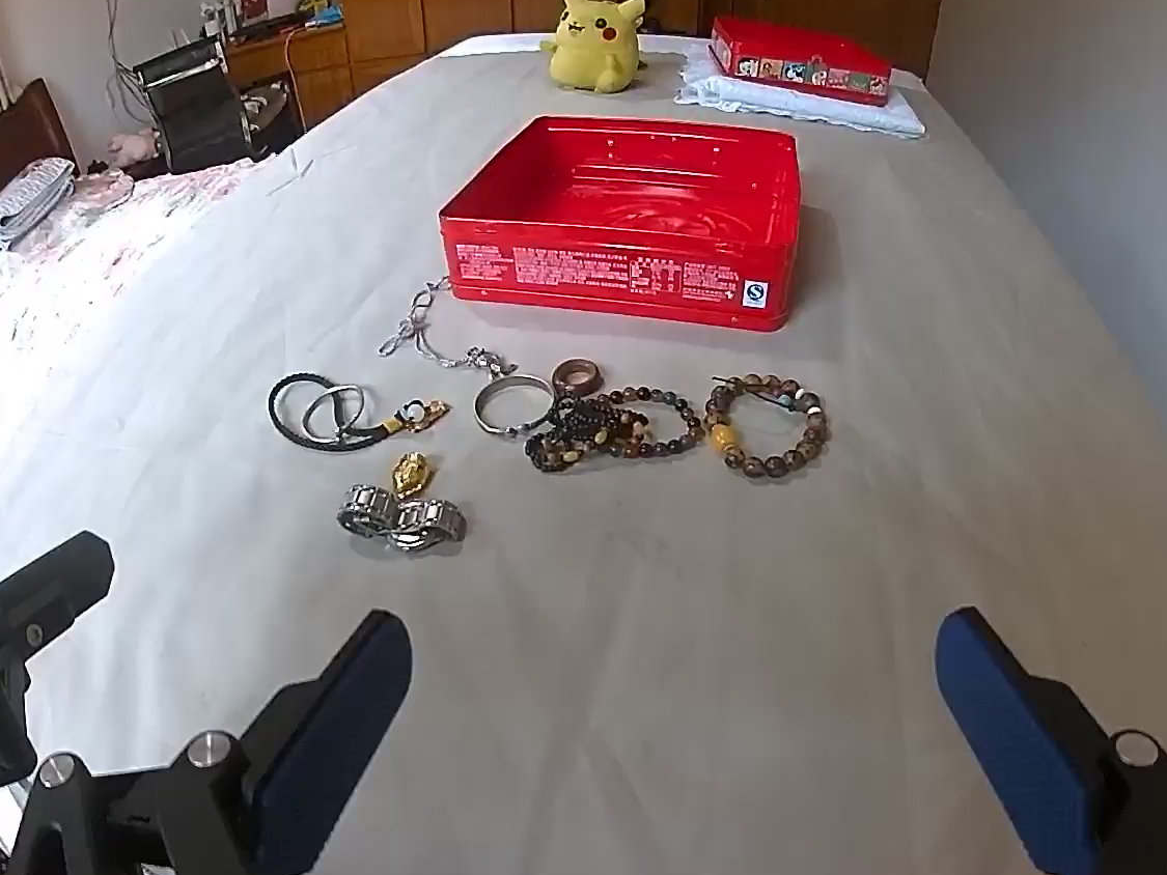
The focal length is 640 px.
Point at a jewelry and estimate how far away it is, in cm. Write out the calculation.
Location: (778, 391)
Edge pixels: (706, 426), (827, 426)
Size in pixels = 827 - 706 = 121 px
True size ≈ 6.9 cm
Depth = focal length × true size / size in pixels = 640 × 6.9 / 121 = 36.5 cm
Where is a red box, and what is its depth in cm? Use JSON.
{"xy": [726, 190], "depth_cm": 57.2}
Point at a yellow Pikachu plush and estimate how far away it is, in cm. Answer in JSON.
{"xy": [594, 54], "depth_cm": 74.9}
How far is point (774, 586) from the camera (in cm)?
28.9
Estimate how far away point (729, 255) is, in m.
0.39
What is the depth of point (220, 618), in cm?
25.1
